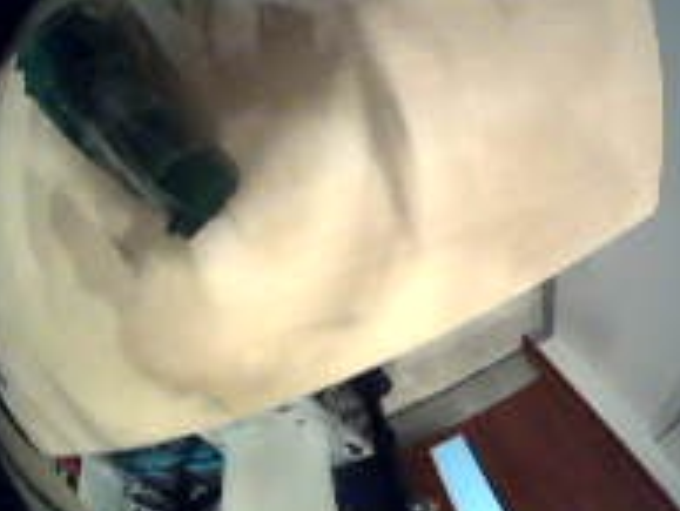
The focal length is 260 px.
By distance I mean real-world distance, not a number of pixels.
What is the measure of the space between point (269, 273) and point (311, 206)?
0.112 feet

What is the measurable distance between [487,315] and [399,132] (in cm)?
121.8

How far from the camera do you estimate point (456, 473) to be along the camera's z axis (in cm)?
93.7

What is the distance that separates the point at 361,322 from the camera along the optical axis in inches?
5.10

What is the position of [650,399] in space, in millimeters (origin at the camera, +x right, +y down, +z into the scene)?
(1058, 565, 424)

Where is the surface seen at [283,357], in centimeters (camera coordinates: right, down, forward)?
(-3.1, 5.2, 13.7)

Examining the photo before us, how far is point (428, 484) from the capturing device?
0.977 m

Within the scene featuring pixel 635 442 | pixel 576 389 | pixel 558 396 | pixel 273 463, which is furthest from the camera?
pixel 558 396

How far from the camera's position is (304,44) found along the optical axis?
7.8cm

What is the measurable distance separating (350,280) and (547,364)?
4.620ft

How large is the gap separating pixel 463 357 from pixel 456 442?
0.443 m

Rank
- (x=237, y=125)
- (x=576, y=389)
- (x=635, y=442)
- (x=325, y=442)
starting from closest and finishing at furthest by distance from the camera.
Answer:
(x=237, y=125)
(x=325, y=442)
(x=635, y=442)
(x=576, y=389)

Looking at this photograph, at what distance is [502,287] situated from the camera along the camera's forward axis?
0.126m

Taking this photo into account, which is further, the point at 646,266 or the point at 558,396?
the point at 558,396

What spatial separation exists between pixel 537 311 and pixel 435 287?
55.05 inches

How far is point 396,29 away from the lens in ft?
0.247

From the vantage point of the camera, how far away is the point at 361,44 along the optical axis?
78 mm

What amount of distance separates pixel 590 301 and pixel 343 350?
109.1cm

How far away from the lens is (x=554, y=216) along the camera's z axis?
10.7 cm

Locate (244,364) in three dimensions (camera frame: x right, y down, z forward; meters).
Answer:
(-0.053, 0.056, 0.138)

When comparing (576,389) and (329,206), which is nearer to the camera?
(329,206)

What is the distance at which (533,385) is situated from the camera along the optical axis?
39.40 inches

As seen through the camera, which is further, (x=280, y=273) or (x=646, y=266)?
(x=646, y=266)
